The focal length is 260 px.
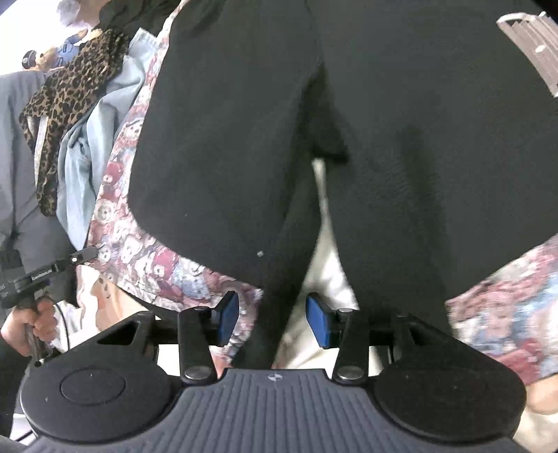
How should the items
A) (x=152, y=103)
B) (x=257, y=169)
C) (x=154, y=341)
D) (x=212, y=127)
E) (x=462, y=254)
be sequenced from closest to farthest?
(x=154, y=341) < (x=462, y=254) < (x=257, y=169) < (x=212, y=127) < (x=152, y=103)

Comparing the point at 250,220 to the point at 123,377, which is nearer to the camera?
the point at 123,377

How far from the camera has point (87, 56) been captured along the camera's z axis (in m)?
0.338

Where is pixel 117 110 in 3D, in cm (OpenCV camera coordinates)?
(-27.9, -22.2, 35.7)

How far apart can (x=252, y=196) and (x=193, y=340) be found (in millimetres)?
116

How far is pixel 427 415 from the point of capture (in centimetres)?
3.7

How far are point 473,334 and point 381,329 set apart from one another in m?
0.075

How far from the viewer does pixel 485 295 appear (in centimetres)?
10.3

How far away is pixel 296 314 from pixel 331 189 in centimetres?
8.3

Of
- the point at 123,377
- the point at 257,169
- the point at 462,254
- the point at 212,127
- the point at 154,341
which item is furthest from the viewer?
the point at 212,127

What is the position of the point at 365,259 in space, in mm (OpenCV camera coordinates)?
(49, 13, 137)

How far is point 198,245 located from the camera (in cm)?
20.2

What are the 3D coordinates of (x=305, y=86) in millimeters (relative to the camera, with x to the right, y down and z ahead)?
(20, -101, 153)

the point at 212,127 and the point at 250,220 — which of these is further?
the point at 212,127

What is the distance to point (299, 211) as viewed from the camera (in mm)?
160

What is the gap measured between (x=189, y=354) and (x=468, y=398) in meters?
0.074

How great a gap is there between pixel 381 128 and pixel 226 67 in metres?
0.173

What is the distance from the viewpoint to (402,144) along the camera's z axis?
120mm

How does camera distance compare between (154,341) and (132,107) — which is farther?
(132,107)

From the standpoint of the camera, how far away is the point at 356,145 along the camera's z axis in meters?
0.133

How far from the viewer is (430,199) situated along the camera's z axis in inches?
4.60

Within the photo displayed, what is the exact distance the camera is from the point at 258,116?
178 millimetres

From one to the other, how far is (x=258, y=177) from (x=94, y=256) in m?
0.292
